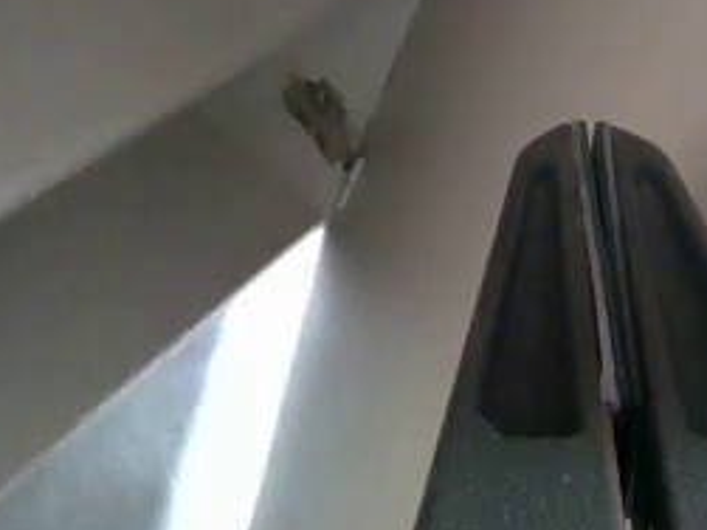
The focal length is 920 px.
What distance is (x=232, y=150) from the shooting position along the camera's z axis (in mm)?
742

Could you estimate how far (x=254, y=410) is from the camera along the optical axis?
784 millimetres

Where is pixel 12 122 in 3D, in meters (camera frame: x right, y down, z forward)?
(-0.127, -0.055, 0.375)

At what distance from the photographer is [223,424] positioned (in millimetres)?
773

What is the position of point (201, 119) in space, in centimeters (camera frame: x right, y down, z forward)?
(-11.4, -11.4, 74.6)

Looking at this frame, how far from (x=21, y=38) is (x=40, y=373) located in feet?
0.973

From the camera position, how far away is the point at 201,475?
2.447ft

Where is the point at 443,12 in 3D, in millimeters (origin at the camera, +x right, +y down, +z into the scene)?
(51, -140, 500)

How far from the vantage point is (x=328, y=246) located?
71.8 centimetres

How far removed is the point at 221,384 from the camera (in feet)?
2.578

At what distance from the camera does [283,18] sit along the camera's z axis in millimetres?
446

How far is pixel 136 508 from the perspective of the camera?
2.364 ft

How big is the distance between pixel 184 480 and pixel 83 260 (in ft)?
0.611

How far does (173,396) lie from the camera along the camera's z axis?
2.537 ft

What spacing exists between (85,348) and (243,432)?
167 mm
